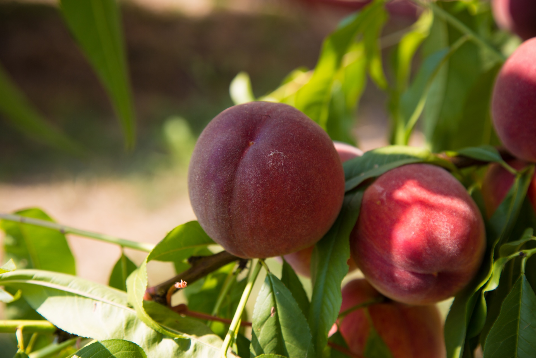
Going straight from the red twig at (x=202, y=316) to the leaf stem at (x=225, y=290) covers 24mm.
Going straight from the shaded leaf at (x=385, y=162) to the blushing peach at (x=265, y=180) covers 67mm.
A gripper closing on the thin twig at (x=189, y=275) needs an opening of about 6mm.
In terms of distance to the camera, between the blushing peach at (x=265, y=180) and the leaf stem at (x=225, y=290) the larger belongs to the leaf stem.
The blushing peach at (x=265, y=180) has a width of 67mm.
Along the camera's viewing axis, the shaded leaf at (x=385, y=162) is 278mm out.
